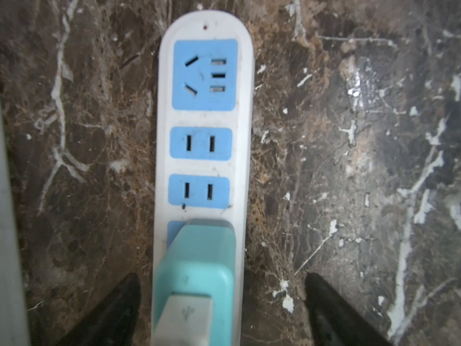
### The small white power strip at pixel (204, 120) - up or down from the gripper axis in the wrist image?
up

